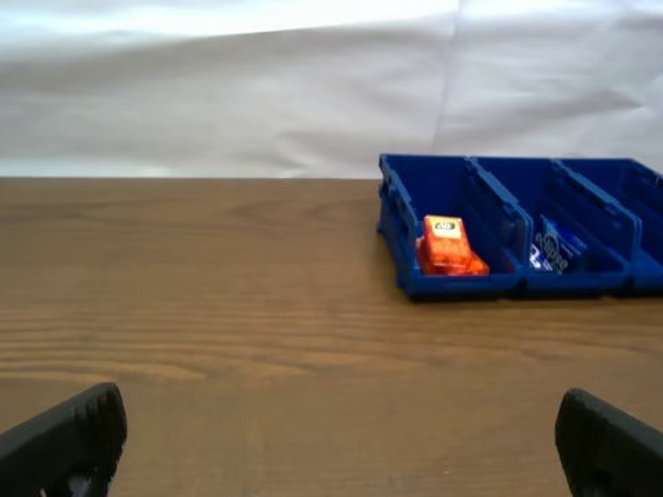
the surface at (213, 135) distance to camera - 57 cm.
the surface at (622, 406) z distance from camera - 31 cm.
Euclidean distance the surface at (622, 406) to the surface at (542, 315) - 10 cm.
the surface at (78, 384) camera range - 30 cm.
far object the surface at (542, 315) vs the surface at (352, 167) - The surface at (352, 167).
